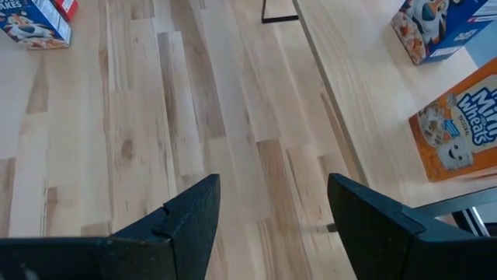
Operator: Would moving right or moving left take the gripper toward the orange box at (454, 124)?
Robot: right
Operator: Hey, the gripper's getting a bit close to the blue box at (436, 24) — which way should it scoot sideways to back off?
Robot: left
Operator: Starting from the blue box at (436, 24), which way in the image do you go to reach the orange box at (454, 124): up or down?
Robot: down
